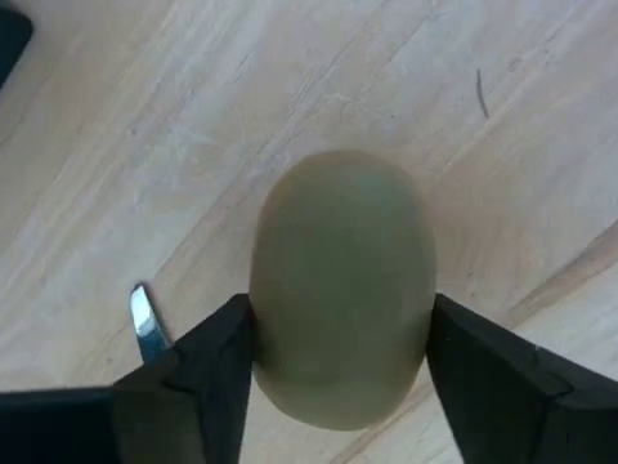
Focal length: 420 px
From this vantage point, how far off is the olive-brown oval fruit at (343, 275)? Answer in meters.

It's about 0.092 m away.

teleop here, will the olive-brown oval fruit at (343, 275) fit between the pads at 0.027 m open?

No

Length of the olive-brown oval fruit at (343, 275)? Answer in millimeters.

I'd say 67 mm.

